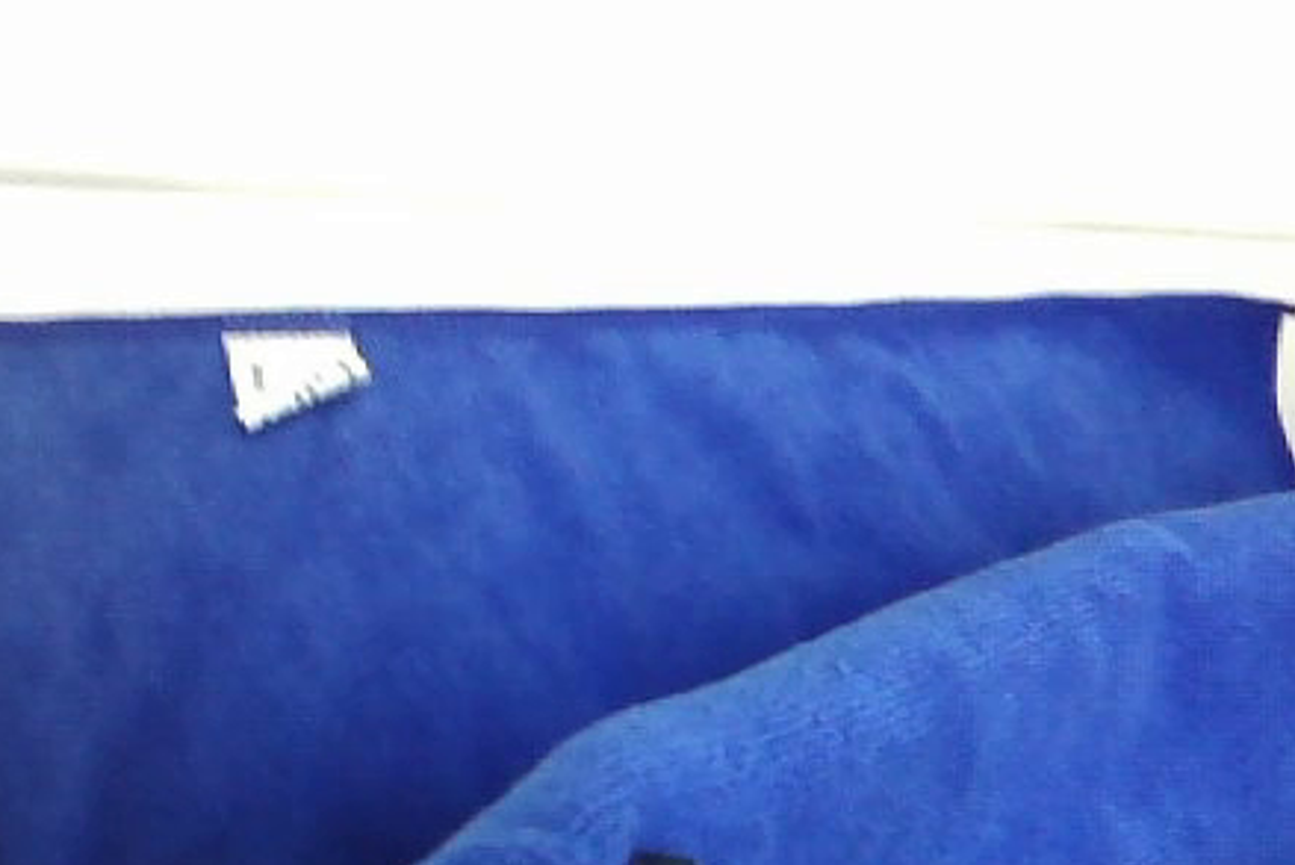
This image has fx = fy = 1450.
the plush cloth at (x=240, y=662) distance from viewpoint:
259 mm
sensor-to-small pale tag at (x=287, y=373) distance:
283 mm
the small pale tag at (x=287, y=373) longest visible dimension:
26 mm
